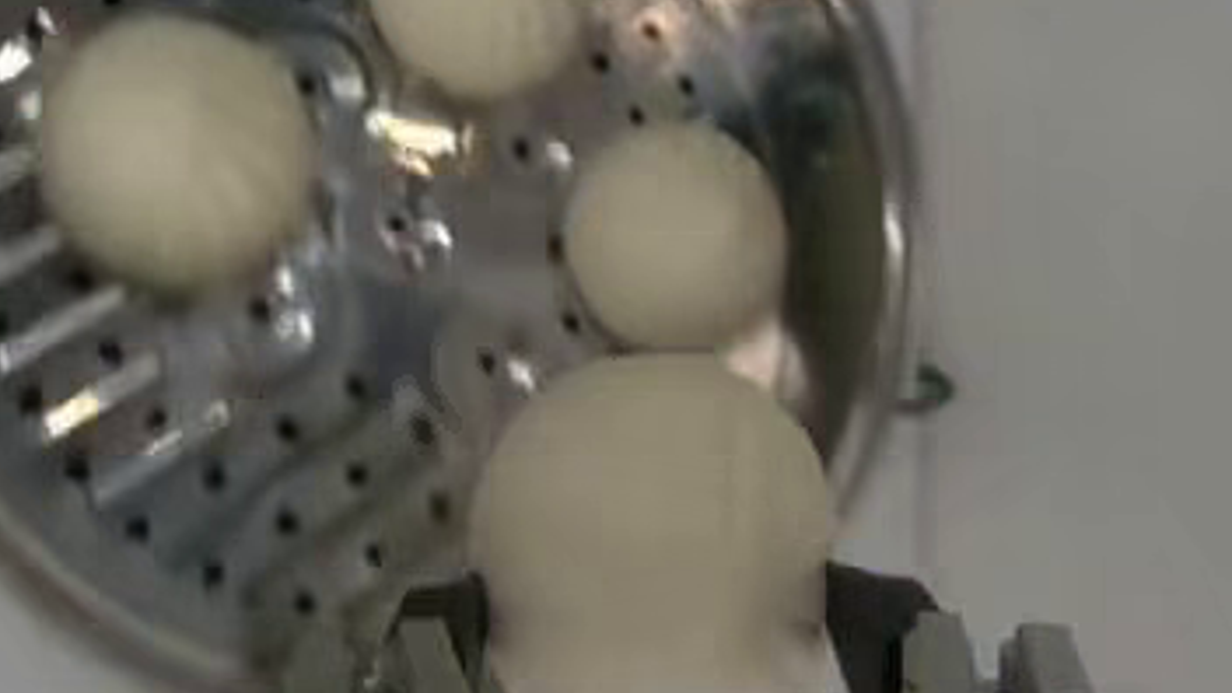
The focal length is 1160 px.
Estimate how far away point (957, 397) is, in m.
0.587
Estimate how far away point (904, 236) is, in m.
0.346
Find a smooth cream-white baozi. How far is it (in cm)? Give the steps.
Pixel: (176, 138)
Opposite edges: (133, 278), (216, 29)
Size in the image = √((216 - 133)² + (278 - 29)²) = 262 px
True size ≈ 7.3 cm
Distance = focal length · true size / size in the image = 1160 · 7.3 / 262 = 32.3 cm
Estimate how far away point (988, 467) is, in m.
0.587
